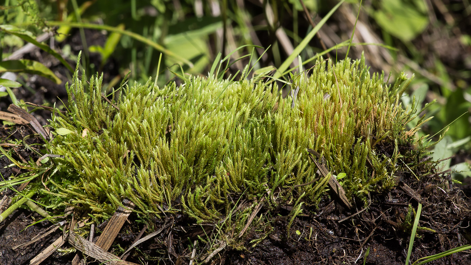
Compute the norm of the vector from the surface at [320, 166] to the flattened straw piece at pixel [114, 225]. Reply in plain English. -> Approximately 0.108 m.
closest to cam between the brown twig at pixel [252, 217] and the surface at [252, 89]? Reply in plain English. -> Going with the brown twig at pixel [252, 217].
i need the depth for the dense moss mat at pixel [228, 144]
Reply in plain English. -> Looks like 0.191 m.
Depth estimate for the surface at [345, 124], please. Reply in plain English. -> It's about 0.200 m away.
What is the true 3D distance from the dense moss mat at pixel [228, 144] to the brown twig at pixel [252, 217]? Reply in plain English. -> Around 0.038 m, point to point.
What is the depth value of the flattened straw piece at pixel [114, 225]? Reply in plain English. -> That's 0.183 m.
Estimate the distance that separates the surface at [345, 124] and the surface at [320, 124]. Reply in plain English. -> That's roughly 0.014 m.
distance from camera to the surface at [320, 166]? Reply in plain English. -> Its depth is about 0.194 m.
